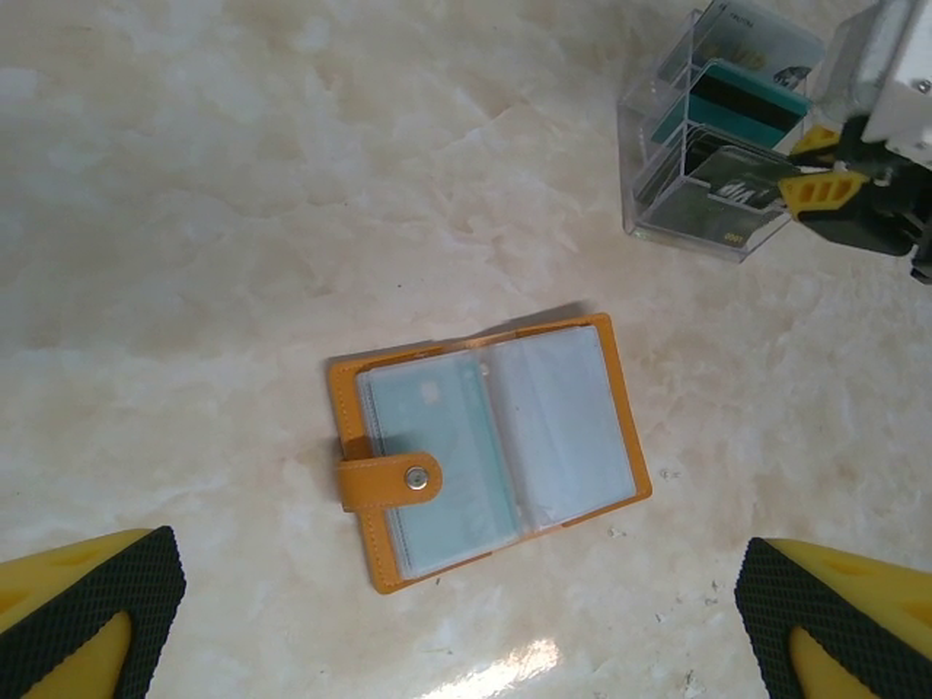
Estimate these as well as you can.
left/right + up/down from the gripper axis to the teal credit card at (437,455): You'd move 1.1 cm to the left and 8.6 cm down.
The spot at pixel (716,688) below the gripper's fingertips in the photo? Yes.
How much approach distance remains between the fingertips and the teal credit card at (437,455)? 14.8 cm forward.
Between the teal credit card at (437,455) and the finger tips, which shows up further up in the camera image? The teal credit card at (437,455) is further up in the camera image.
